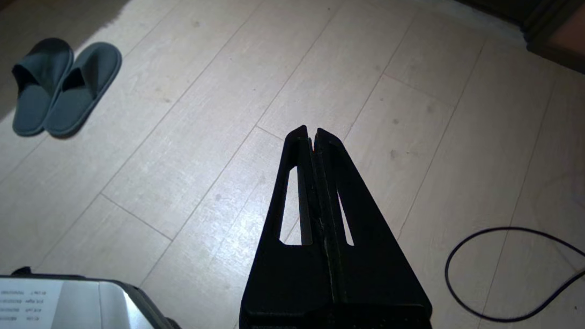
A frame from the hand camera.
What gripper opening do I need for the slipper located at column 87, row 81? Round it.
4 in
